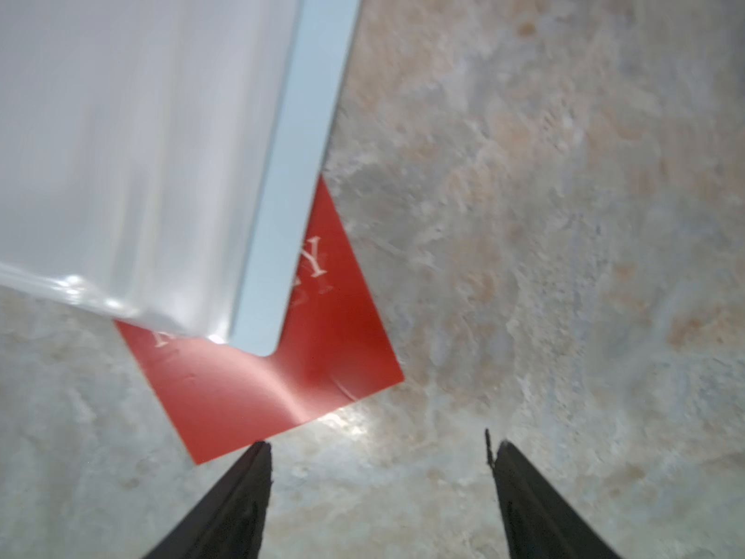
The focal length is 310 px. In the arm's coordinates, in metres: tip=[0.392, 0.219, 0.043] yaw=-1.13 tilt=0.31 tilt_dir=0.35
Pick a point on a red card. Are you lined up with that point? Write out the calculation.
Red card: at (235, 397)
Spot straight below the gripper: (388, 396)
Offset right in the picture: about -0.062 m
Offset up in the picture: about 0.000 m
Picture right, in the arm's axes = (cos(yaw), sin(yaw)) = (cos(-1.13), sin(-1.13)) = (0.427, -0.904)
Picture up, in the arm's axes = (-sin(yaw), cos(yaw)) = (0.904, 0.427)
Move = offset right * picture right + offset up * picture up = -0.062 * (0.427, -0.904) + 0.000 * (0.904, 0.427) = (-0.026, 0.056) m
New position = tip + move = (0.392, 0.219) + (-0.026, 0.056) = (0.366, 0.275) m
Distance to move = sqrt((-0.026)^2 + 0.056^2) = 0.062 m
Lined up (within 0.02 m)? 0.062 >= 0.02, so no
